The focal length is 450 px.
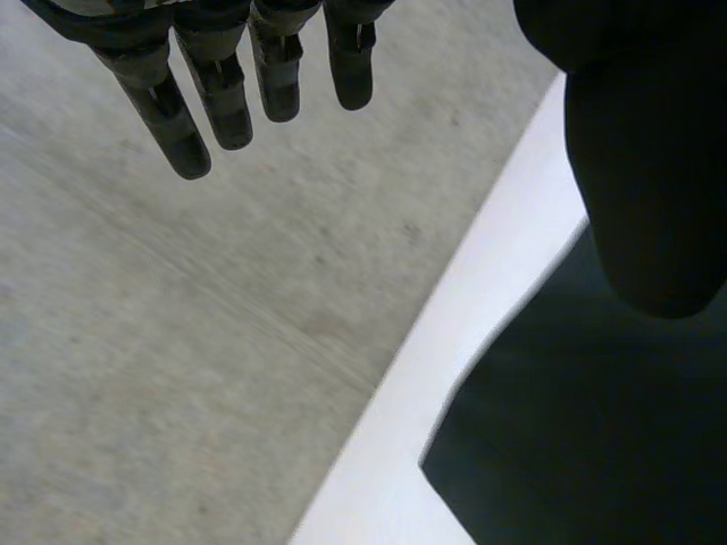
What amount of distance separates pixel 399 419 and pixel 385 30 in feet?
1.897

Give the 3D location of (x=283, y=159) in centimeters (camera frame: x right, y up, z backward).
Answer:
(-10.8, 15.5, -59.1)

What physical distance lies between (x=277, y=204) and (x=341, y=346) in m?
0.199

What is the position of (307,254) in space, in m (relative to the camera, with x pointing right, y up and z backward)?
(-0.073, 0.027, -0.572)

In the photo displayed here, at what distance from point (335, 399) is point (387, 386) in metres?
0.066

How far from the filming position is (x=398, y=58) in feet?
2.238

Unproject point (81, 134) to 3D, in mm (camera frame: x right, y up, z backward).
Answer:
(-335, 168, -523)

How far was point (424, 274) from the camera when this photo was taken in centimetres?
61.4

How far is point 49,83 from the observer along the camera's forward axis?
0.525 meters

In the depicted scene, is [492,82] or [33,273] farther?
[492,82]

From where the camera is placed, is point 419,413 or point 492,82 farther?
point 492,82

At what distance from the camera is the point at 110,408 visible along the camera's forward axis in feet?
1.545

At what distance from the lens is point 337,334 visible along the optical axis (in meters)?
0.561

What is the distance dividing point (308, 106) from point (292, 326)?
307 millimetres

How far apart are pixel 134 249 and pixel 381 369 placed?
0.328 meters

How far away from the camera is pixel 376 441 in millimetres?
463

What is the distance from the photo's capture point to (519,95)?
73.7 cm

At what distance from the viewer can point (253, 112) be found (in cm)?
59.3

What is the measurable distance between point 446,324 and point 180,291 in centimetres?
31.0

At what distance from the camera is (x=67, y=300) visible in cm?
48.1

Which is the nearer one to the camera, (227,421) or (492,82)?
(227,421)
